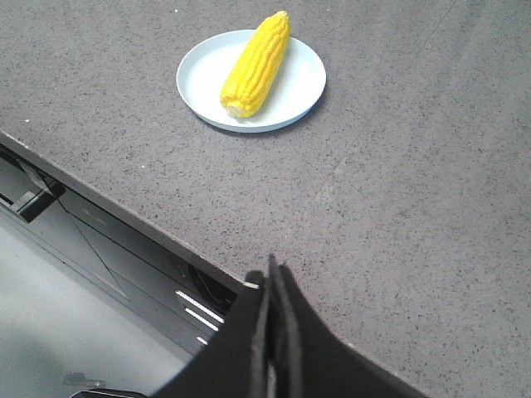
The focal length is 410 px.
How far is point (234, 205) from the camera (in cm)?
41.5
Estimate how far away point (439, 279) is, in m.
0.370
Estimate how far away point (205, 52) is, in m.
0.542
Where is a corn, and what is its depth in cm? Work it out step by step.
Position in the image: (255, 63)
Opposite edges: (241, 53), (277, 74)
Apparent size = sqrt((277 - 241)^2 + (74 - 53)^2) = 42 px
True size ≈ 4.9 cm
Depth = focal length * true size / apparent size = 410 * 4.9 / 42 = 47.8 cm
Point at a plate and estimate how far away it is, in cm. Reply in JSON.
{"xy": [300, 83], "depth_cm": 51.8}
